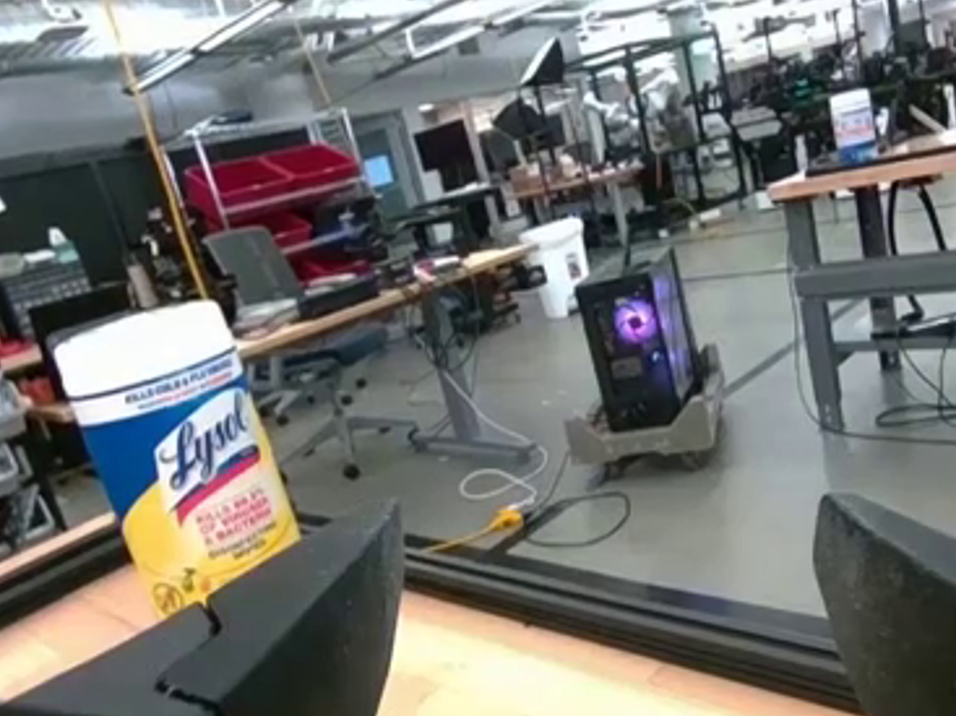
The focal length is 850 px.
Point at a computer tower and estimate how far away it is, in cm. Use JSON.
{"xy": [634, 311], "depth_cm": 250.7}
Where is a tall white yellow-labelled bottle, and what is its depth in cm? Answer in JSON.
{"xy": [147, 365], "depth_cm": 50.5}
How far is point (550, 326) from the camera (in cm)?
476.3
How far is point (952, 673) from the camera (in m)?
0.078
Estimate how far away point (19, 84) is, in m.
4.411
